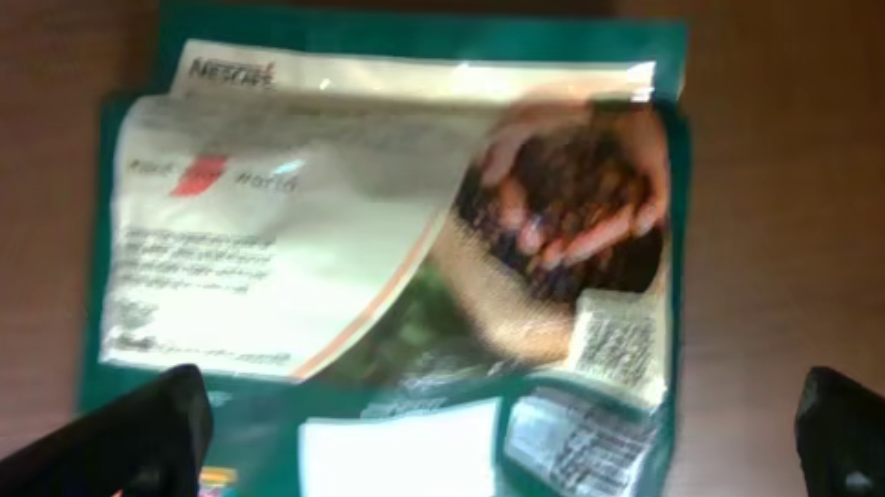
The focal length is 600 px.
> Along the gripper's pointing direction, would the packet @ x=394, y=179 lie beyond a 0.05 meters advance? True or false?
True.
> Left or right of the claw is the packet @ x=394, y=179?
left
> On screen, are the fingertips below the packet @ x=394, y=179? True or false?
True.
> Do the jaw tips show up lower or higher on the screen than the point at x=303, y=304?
Lower.
